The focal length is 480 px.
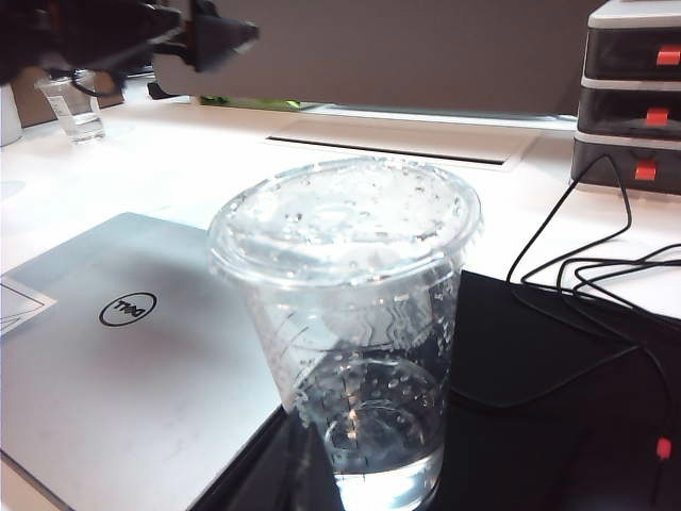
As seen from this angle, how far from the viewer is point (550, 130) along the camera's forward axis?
0.630m

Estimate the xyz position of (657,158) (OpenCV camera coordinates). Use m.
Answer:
(0.277, -0.086, 0.434)

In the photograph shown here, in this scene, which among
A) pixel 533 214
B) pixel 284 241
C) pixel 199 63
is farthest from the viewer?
pixel 533 214

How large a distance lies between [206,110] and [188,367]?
0.759 metres

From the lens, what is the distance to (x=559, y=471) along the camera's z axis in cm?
22.8

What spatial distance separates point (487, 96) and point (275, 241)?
58.7cm

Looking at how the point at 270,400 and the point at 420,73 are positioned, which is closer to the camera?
the point at 270,400

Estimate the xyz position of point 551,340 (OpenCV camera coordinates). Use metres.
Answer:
(0.128, 0.054, 0.302)

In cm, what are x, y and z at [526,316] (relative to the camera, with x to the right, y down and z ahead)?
(12.0, 4.2, 32.4)

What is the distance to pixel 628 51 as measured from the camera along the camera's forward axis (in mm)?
406

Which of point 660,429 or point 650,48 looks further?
point 650,48

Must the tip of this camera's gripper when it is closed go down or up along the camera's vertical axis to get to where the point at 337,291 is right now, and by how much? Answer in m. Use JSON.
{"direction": "up", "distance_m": 0.027}

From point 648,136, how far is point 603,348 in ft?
0.787

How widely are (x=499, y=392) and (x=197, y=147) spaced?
2.042 feet

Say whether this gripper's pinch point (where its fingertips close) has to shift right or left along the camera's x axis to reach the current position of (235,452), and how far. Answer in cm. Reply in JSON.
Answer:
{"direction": "left", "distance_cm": 4.6}

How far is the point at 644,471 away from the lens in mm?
222

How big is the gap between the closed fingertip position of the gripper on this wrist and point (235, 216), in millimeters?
96

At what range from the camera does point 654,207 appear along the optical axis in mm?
437

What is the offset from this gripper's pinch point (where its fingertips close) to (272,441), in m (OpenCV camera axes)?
(-0.029, 0.059, 0.154)

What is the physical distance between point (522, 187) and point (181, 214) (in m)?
0.370

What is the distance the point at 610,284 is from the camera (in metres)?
0.350

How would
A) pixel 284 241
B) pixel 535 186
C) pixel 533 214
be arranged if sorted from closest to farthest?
pixel 284 241, pixel 533 214, pixel 535 186

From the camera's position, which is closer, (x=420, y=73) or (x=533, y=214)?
(x=533, y=214)

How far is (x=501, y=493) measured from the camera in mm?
222

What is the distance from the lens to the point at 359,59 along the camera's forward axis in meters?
0.736

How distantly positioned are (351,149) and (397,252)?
537mm

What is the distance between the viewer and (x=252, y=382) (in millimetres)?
280
